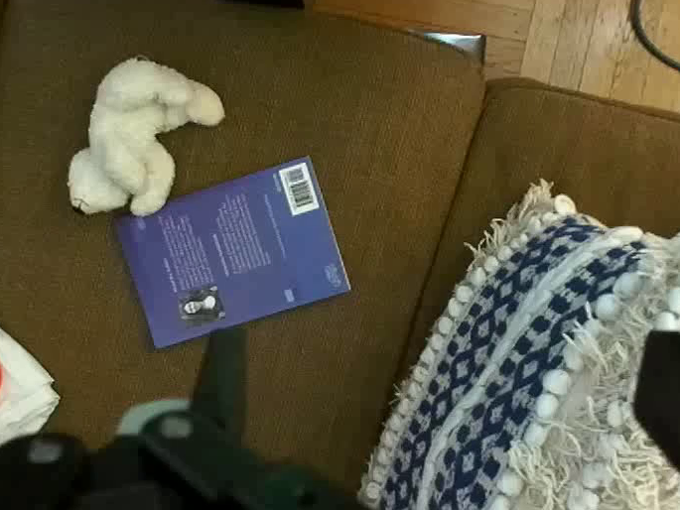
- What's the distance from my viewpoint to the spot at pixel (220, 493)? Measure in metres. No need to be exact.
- approximately 0.09m
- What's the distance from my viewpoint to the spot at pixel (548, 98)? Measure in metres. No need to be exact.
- approximately 0.81m
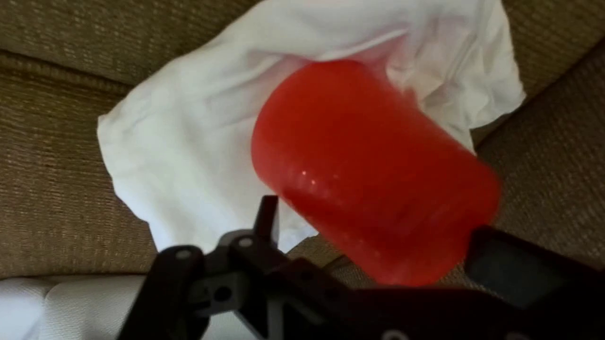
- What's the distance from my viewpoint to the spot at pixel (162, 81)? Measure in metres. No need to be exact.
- approximately 0.15m
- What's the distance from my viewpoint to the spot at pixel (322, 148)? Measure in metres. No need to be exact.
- approximately 0.13m
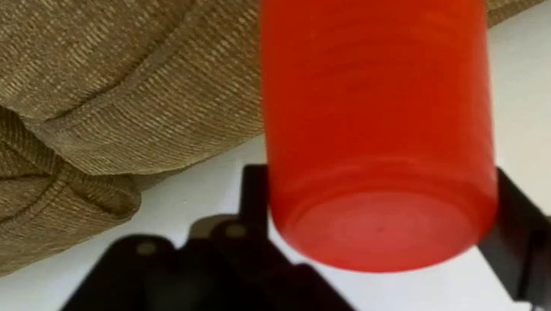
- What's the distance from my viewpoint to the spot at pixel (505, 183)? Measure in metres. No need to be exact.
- approximately 0.15m
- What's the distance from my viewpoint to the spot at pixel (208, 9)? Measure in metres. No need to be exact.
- approximately 0.23m
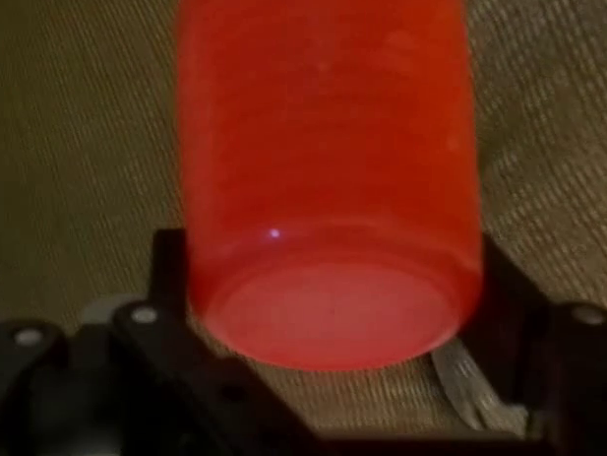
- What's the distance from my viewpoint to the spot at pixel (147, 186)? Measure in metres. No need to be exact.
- approximately 0.39m
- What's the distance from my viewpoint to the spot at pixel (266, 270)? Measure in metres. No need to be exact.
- approximately 0.13m
